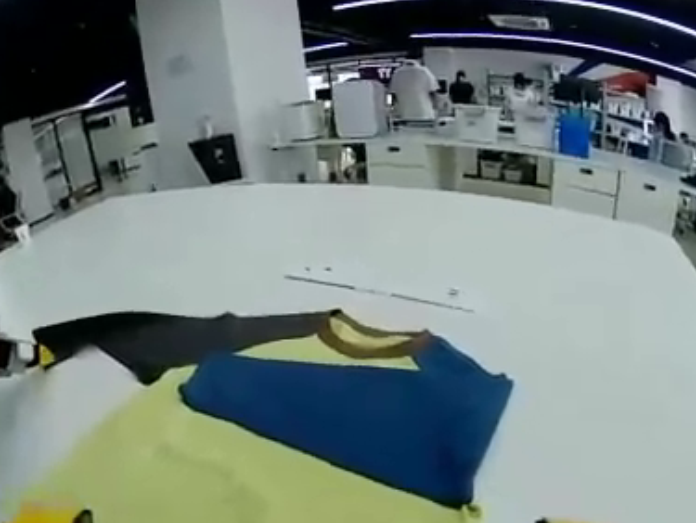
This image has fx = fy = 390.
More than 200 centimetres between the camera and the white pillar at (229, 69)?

yes

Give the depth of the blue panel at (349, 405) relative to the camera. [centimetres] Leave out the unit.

33.6

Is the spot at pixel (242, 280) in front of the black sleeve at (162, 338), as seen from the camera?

no

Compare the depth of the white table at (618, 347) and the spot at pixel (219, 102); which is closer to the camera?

white table at (618, 347)

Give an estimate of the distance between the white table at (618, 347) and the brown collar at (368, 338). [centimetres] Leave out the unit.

31.5

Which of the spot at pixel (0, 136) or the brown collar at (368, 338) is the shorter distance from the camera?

brown collar at (368, 338)

